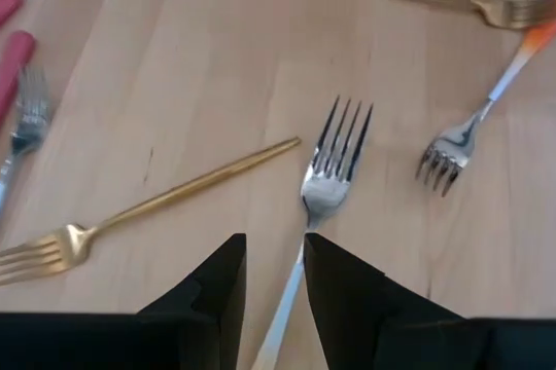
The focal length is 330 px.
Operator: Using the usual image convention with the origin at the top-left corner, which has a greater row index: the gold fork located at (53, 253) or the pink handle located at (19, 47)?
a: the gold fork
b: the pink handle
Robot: a: the gold fork
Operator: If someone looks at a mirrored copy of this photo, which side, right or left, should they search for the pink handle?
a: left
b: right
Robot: b: right
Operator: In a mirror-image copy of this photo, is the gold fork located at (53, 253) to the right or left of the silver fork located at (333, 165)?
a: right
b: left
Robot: a: right
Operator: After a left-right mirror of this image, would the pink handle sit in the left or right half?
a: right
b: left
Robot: a: right
